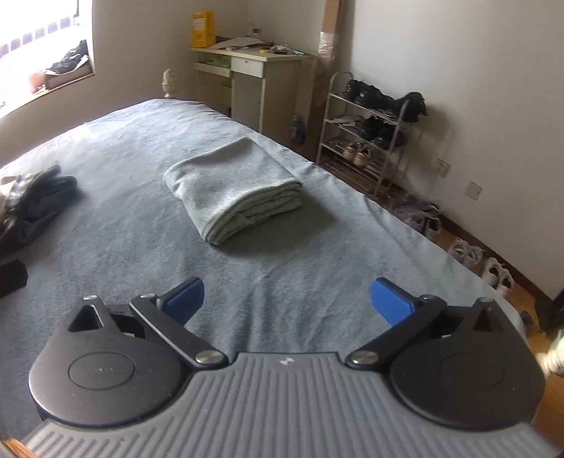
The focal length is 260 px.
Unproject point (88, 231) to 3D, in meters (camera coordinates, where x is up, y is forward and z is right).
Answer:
(-0.004, 0.455, -0.426)

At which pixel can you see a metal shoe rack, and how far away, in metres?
[366, 126], 1.272 metres

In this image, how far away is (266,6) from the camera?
1.395 m

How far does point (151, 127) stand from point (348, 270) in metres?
0.891

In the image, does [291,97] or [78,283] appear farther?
[291,97]

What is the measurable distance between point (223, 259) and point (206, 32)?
1744 millimetres

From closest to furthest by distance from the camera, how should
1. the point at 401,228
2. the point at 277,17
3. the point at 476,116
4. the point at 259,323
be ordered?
the point at 259,323 → the point at 401,228 → the point at 476,116 → the point at 277,17

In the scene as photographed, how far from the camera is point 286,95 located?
1436 mm

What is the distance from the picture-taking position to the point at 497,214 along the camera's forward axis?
1.112m

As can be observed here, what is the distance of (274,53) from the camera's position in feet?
4.401

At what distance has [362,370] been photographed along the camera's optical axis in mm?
57

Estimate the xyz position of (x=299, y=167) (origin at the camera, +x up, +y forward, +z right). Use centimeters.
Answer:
(16.8, 68.9, 3.7)

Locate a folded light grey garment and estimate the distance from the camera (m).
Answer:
(233, 189), 0.507 m

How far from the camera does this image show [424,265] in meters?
0.465

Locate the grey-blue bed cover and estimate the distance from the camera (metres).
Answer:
(123,226), 0.478 metres

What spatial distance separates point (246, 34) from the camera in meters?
1.626

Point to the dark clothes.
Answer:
[35, 200]

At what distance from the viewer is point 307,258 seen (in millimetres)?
459

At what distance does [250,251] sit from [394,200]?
121.2cm

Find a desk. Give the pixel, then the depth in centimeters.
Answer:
[253,70], 123.6 centimeters

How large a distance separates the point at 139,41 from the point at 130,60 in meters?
0.148

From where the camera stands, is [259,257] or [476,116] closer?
[259,257]
